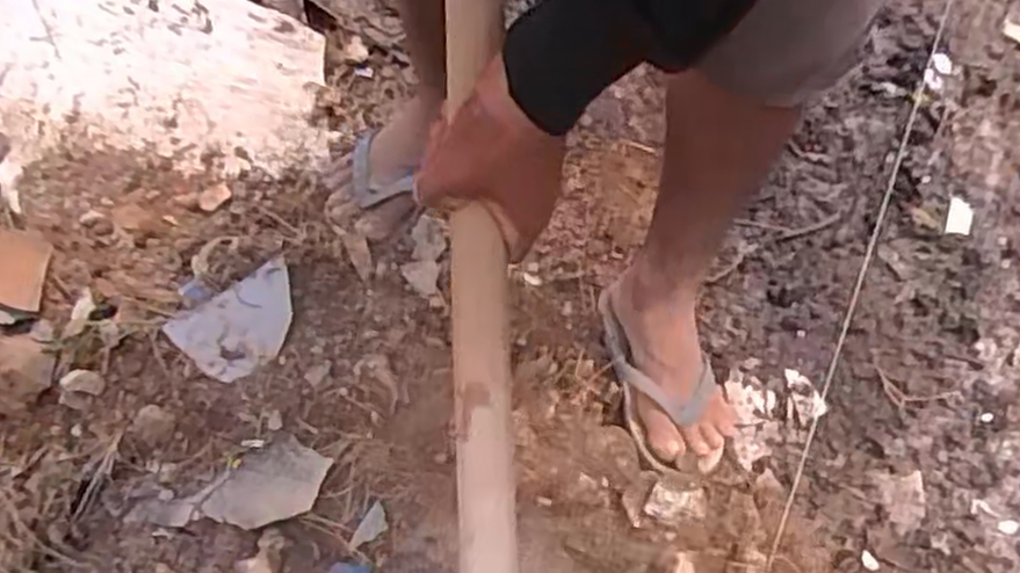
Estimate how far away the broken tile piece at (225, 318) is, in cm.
93.0
